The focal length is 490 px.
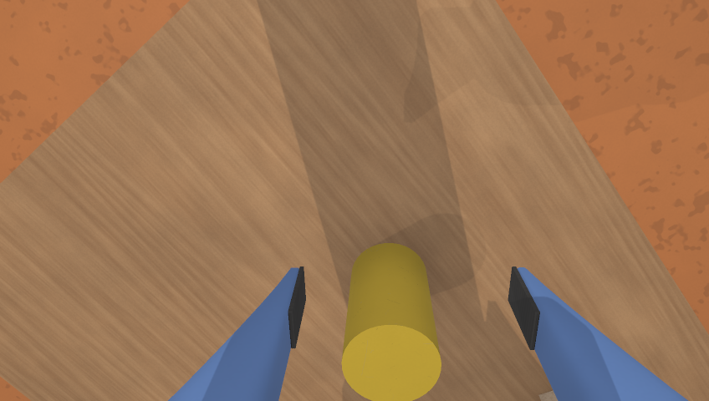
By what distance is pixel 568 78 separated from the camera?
0.220m

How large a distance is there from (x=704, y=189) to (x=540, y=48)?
0.358 feet

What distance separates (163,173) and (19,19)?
92 mm

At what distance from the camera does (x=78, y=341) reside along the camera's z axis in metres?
0.292

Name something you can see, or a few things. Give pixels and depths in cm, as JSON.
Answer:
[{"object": "cylinder", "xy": [390, 327], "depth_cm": 19.2}]

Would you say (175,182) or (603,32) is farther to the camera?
(175,182)

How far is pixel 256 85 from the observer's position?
0.749 feet

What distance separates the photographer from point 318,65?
8.80 inches

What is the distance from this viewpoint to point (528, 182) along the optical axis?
9.43 inches

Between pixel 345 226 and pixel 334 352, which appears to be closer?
pixel 345 226

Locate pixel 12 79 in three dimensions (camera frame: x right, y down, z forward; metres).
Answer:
(-0.164, -0.058, 0.234)

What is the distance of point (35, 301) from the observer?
282mm

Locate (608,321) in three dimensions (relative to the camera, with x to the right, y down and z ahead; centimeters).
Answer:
(13.9, 6.6, 26.7)

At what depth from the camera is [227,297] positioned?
27.5 centimetres

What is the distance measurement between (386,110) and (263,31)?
0.217 ft

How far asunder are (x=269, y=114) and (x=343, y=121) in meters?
0.035

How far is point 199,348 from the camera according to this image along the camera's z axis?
0.289m

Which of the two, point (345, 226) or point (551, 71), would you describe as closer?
point (551, 71)
